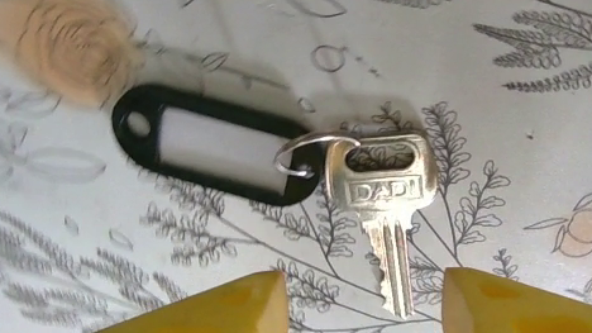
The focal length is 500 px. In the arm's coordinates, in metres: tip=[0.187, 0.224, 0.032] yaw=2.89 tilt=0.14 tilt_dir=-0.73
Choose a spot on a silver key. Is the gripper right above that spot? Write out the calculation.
Silver key: at (385, 199)
Spot straight below the gripper: (375, 224)
Gap right in the picture ≈ 0.002 m
Gap up in the picture ≈ 0.008 m
Picture right, in the arm's axes = (cos(yaw), sin(yaw)) = (cos(2.89), sin(2.89)) = (-0.969, 0.249)
Picture up, in the arm's axes = (-sin(yaw), cos(yaw)) = (-0.249, -0.969)
Move = gap right · picture right + gap up · picture up = 0.002 · (-0.969, 0.249) + 0.008 · (-0.249, -0.969) = (-0.004, -0.007) m
Goal = tip + move = (0.187, 0.224) + (-0.004, -0.007) = (0.183, 0.217) m
Distance to move = √((-0.004)² + (-0.007)²) = 0.008 m
Lined up (within 0.02 m)? 0.008 < 0.02, so yes
